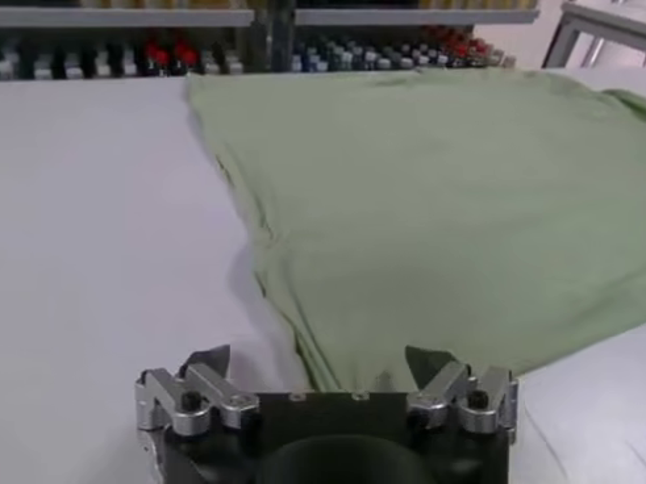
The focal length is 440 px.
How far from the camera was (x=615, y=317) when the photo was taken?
0.985ft

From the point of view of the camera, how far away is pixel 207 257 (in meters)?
0.295

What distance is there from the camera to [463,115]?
542 mm

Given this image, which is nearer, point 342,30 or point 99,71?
point 99,71

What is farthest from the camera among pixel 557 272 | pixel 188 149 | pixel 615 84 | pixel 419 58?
pixel 419 58

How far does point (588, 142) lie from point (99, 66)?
113.6 centimetres

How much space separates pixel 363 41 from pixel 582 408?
1.518 meters

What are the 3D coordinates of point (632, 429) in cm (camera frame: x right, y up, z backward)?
(16.3, -9.9, -23.7)

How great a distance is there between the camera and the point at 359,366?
0.858 feet

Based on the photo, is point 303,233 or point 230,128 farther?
point 230,128

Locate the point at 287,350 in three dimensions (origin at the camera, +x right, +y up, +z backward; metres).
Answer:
(-0.021, -0.062, -0.245)

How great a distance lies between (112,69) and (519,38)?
1.831 m

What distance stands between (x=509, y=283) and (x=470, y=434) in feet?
0.563

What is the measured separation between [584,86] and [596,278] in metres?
0.468

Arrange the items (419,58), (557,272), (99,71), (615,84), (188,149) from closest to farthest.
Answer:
(557,272) < (188,149) < (615,84) < (99,71) < (419,58)

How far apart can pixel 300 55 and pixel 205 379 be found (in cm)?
138.6

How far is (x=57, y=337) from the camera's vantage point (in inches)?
9.05

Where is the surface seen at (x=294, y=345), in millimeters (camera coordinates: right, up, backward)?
(-17, -59, -248)

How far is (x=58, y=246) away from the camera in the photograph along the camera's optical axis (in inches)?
11.15

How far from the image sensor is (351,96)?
54.5 cm

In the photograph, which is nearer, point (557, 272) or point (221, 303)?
point (221, 303)

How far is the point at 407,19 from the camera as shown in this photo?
1324 millimetres

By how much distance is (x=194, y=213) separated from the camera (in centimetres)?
33.0
